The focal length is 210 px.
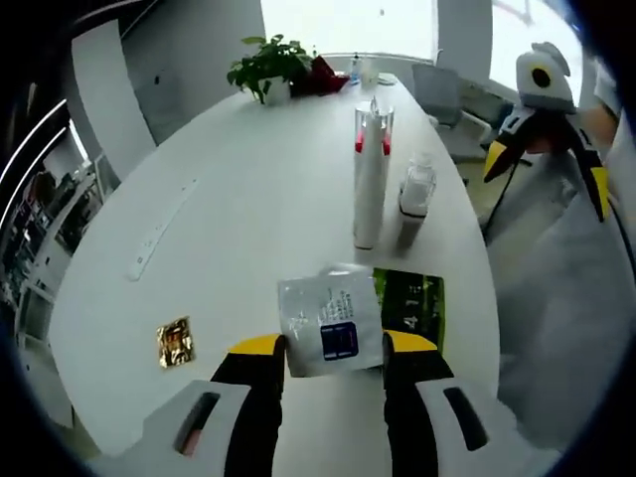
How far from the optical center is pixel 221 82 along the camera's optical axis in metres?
1.822

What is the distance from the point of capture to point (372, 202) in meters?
0.178

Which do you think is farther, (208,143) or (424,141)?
(208,143)

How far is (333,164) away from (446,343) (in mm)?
363

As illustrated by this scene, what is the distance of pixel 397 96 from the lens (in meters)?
0.736

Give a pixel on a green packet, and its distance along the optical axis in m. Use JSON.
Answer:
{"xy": [415, 301], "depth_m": 0.219}

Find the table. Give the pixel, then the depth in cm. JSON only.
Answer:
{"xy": [229, 229], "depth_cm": 32.1}

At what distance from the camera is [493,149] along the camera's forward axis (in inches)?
5.98

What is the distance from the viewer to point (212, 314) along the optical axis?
0.764 feet

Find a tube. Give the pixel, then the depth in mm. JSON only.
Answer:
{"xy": [370, 177], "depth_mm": 154}

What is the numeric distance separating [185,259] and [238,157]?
0.300m

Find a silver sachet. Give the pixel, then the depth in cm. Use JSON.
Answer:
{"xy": [329, 321], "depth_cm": 11.4}

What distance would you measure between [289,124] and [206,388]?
0.653 meters

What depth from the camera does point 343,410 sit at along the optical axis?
0.158 m

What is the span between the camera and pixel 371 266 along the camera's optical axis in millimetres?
255

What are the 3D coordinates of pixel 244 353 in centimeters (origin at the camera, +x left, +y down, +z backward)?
(3.6, 5.4, -8.3)

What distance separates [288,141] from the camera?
19.26 inches

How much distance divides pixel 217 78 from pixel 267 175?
2556 mm

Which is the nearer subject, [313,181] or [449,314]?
[449,314]

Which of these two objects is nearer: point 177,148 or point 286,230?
point 286,230

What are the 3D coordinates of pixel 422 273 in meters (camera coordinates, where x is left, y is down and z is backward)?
(-0.127, 0.045, -0.243)
